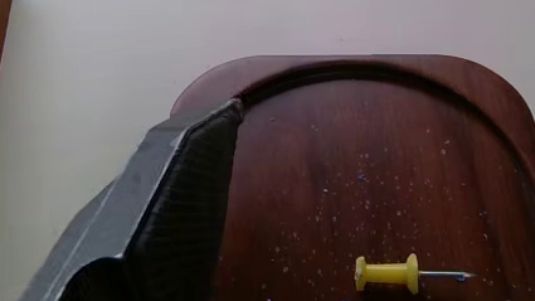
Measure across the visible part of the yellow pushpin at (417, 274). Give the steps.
Actual span: about 2.7 cm
Endpoints: (355, 270), (470, 278)
Span in pixels = sqrt((470 - 355)^2 + (278 - 270)^2) = 115 px
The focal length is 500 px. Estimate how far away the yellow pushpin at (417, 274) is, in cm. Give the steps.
Distance from the camera = focal length * actual span / span in pixels = 500 * 2.7 / 115 = 11.7 cm
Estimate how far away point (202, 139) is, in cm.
7.9
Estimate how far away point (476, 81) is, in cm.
14.0
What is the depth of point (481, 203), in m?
0.123
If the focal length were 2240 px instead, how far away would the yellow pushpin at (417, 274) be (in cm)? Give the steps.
Distance from the camera = focal length * actual span / span in pixels = 2240 * 2.7 / 115 = 52.6 cm
